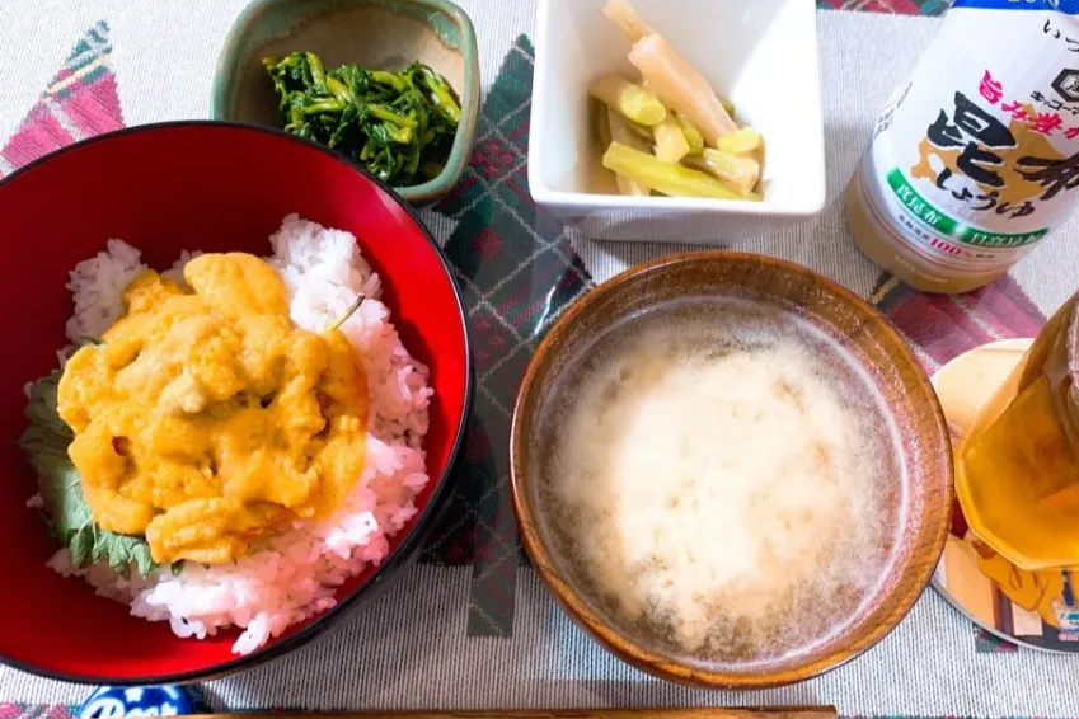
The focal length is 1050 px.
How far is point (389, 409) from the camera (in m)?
0.284
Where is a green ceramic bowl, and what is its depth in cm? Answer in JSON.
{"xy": [357, 43], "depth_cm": 34.0}
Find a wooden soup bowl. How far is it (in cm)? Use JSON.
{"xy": [887, 393], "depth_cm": 27.6}
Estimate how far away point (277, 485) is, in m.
0.262
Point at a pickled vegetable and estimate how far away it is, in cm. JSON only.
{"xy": [667, 175], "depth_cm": 31.4}
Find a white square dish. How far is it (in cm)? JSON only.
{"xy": [717, 45], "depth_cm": 33.0}
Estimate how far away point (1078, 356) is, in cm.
25.1
